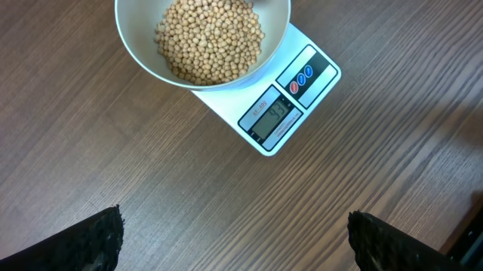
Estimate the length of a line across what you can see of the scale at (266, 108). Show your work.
Real span ~ 15.1 cm
Edges: (231, 126), (309, 39)
Span in pixels = sqrt((309 - 231)**2 + (126 - 39)**2) = 117 px
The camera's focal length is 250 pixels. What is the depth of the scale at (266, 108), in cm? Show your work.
Distance from the camera = focal length * real span / span in pixels = 250 * 15.1 / 117 = 32.3 cm
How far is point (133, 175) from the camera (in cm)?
31.6
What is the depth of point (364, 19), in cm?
34.0
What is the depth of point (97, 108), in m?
0.33
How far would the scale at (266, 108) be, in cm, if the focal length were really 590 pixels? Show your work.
Distance from the camera = focal length * real span / span in pixels = 590 * 15.1 / 117 = 76.1 cm
